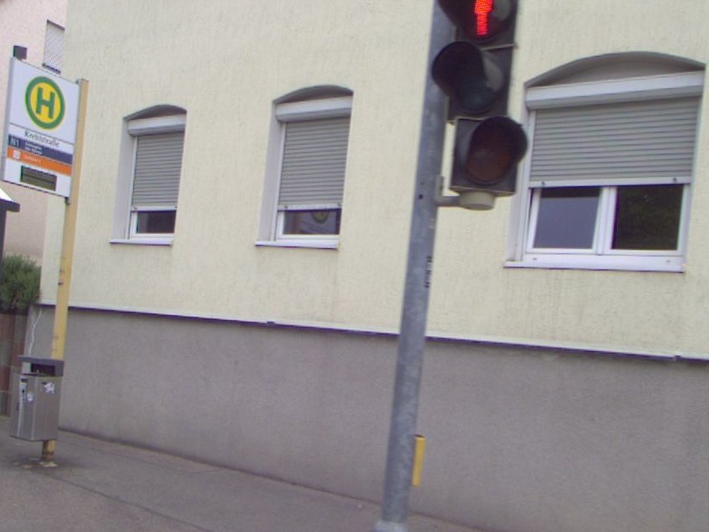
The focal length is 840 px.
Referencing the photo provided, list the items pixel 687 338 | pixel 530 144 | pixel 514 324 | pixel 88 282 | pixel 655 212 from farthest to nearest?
pixel 655 212, pixel 88 282, pixel 514 324, pixel 687 338, pixel 530 144

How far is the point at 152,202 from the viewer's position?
9.46 metres

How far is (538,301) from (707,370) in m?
1.34

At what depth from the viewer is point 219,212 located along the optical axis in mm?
8623

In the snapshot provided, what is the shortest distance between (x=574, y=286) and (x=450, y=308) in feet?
3.28

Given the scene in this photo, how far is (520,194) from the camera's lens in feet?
10.9

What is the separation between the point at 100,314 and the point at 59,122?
257 cm

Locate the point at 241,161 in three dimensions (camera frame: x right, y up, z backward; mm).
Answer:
(-1155, 1010, -8581)

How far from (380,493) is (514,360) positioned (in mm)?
1636

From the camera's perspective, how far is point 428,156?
3439 mm

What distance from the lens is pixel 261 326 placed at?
8.06 meters

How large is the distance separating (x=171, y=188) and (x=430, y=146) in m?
6.32

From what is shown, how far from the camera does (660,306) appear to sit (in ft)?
20.5

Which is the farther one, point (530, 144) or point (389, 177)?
point (389, 177)

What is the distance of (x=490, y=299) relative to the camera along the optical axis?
22.8 ft

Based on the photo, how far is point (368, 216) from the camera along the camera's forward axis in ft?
25.2

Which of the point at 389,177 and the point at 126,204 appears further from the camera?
the point at 126,204

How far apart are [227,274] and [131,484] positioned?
94.8 inches

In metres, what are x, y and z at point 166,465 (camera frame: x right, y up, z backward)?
(-1.86, -1.89, -8.05)

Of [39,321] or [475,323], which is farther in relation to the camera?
[39,321]

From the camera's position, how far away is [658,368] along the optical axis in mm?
6138

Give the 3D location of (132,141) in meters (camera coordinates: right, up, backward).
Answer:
(-2.55, 1.37, -9.67)

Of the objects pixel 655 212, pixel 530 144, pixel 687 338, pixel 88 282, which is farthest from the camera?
pixel 655 212
